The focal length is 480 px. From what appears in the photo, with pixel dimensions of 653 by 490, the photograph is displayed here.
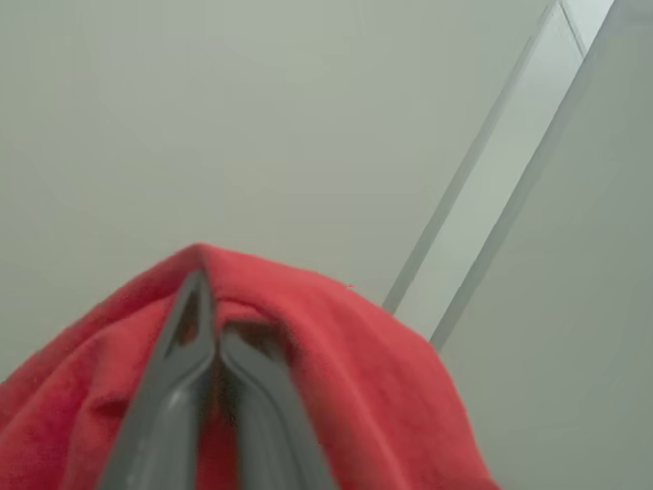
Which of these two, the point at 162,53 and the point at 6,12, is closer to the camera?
the point at 6,12

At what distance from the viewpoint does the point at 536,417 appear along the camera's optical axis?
1.003m

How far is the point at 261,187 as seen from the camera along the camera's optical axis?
0.774 m

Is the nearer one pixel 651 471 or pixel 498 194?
pixel 651 471

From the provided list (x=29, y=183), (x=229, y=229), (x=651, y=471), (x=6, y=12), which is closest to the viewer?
(x=6, y=12)

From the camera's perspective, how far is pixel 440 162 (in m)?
1.128

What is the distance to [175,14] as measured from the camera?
55.6 centimetres

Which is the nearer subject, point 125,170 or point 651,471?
point 125,170

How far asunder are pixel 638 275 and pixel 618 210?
12.5cm

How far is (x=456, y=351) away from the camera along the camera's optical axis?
112.6 centimetres

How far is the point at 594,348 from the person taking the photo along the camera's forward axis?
974 millimetres

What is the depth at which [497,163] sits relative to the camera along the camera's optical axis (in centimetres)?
114.0

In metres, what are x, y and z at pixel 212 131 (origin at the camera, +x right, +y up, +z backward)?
(-0.159, 0.160, -0.663)

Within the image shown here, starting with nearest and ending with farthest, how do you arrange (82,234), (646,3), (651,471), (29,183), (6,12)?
(6,12) → (29,183) → (82,234) → (651,471) → (646,3)

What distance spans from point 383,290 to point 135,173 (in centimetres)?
71.7

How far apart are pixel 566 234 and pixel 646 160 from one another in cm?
18.0

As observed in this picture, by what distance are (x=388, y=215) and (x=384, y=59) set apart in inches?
13.10

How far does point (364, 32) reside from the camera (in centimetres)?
79.5

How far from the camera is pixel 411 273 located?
1216mm

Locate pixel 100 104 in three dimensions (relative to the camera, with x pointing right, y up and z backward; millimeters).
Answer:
(-264, 168, -528)

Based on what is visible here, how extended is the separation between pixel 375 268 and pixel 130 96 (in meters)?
0.703

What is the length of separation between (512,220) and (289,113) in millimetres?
577

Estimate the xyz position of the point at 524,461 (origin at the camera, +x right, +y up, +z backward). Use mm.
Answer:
(375, -417, -998)
